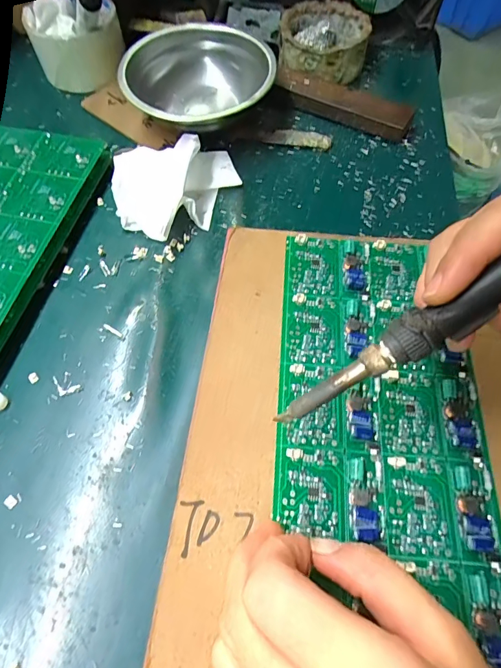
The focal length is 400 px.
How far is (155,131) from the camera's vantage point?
35.9 centimetres

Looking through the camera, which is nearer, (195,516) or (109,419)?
(195,516)

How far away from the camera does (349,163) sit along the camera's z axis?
34.3 centimetres

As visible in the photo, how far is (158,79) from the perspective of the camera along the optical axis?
1.163 feet

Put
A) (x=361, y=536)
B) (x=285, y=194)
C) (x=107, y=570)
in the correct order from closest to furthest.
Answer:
(x=361, y=536) < (x=107, y=570) < (x=285, y=194)

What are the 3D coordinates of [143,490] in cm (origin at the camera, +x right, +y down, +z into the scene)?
(-5.9, 8.6, 22.2)

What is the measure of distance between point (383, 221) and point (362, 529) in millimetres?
224

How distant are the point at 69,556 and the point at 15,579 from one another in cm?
2.7

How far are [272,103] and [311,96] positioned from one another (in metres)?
0.04

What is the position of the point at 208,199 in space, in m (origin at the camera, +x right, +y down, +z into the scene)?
(-0.034, -0.107, 0.321)

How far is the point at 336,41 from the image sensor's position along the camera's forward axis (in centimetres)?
42.6

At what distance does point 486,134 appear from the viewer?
0.76m

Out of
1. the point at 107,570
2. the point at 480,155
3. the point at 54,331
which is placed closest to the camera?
the point at 107,570

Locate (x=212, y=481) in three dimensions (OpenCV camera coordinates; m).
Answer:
(-0.019, 0.076, 0.207)

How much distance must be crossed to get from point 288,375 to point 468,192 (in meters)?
0.59

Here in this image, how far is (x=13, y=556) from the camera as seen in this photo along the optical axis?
20.6 cm

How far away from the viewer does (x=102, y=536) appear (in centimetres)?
21.1

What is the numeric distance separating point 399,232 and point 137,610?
290 millimetres

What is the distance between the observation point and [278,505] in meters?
0.19

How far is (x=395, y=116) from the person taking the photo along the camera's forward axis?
1.148 feet

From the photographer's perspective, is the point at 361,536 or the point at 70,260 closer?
the point at 361,536

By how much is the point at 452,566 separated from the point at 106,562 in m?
0.17

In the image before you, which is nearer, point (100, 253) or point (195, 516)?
point (195, 516)
